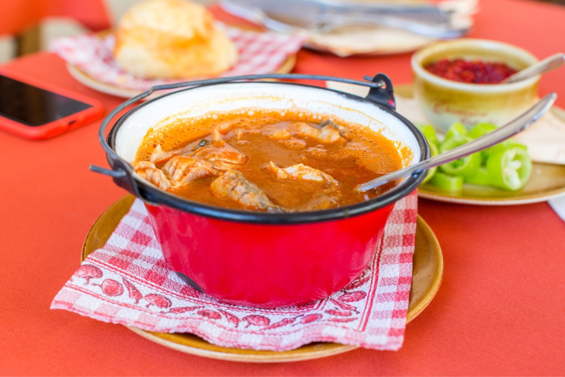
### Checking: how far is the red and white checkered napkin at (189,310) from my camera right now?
435 millimetres

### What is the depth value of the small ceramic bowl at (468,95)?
637 millimetres

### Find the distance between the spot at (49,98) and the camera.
691 millimetres

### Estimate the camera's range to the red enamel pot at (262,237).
400 millimetres

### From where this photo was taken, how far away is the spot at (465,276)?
492 millimetres

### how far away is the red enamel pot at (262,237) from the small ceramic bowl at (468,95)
306 millimetres

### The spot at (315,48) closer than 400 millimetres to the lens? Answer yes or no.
No

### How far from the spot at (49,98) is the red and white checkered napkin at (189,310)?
336 millimetres

